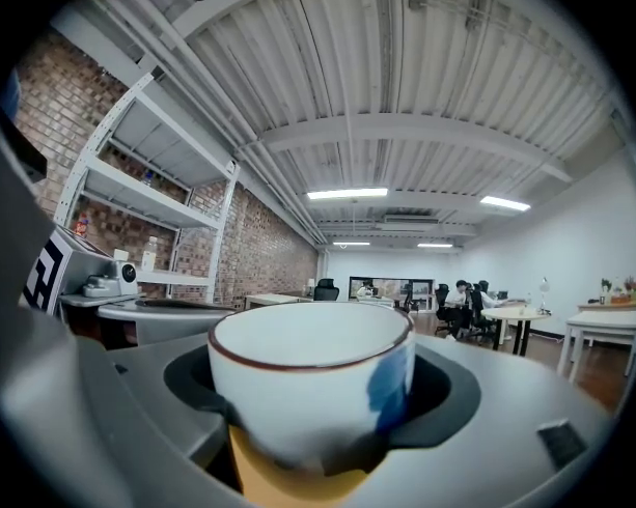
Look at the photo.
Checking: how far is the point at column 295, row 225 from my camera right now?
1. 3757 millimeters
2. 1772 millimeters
1. 3757 millimeters
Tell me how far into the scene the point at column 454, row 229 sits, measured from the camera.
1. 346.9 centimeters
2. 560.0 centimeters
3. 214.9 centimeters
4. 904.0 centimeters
1. 346.9 centimeters
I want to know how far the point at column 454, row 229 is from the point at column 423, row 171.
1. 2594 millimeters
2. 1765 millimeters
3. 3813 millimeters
1. 2594 millimeters
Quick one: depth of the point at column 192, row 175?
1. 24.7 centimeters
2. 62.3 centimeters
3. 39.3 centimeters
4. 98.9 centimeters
4. 98.9 centimeters
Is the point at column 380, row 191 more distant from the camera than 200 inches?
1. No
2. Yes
1. No
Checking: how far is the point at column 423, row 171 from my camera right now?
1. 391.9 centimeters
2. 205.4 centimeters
2. 205.4 centimeters
